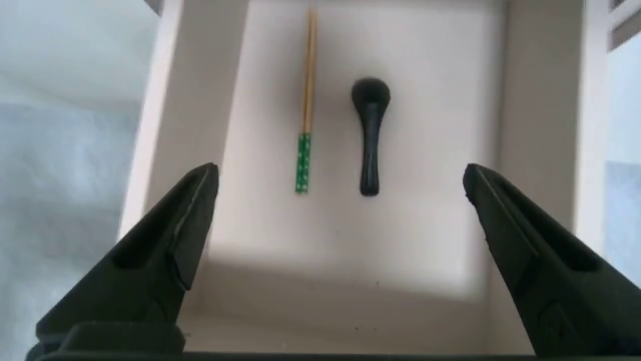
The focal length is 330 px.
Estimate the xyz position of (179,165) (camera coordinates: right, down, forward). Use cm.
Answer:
(-14.2, -1.3, 33.4)

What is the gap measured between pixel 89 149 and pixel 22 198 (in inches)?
8.81

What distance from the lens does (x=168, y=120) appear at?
1.002 feet

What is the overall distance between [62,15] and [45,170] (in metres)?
0.807

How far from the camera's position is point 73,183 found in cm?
84.6

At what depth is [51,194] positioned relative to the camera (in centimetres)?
85.1

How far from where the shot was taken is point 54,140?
34.18 inches

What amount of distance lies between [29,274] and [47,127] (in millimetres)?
384

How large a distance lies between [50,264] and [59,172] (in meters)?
0.234

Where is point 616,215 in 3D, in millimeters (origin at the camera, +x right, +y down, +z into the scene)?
(607, 76, 664)

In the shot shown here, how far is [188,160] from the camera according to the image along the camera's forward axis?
13.62 inches

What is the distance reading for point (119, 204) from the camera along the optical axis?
81.9cm

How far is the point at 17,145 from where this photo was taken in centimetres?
87.9

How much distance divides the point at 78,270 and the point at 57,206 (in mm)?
178

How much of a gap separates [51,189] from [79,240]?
16.1 cm

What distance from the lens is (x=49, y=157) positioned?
0.865m

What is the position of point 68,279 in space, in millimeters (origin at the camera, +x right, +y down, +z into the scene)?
(-627, 253, 816)

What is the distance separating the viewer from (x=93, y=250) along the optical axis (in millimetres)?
819
